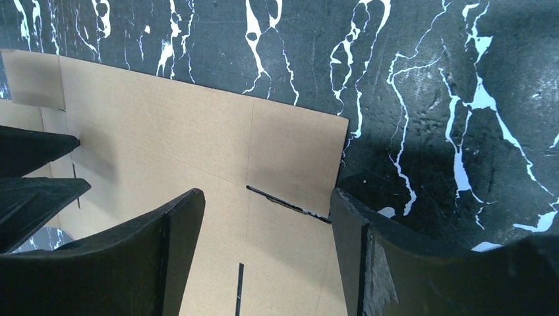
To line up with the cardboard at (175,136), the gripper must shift left.
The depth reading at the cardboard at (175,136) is 9 inches.
